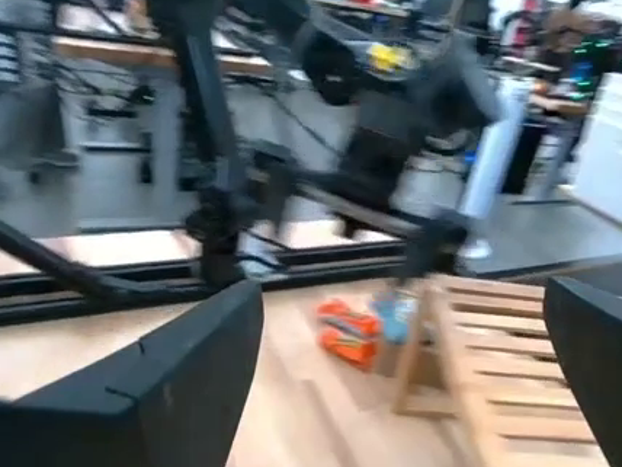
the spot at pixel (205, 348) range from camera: 8 cm
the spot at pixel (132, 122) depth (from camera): 314 cm
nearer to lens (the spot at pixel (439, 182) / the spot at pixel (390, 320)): the spot at pixel (390, 320)
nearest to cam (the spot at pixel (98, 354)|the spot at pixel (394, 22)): the spot at pixel (98, 354)
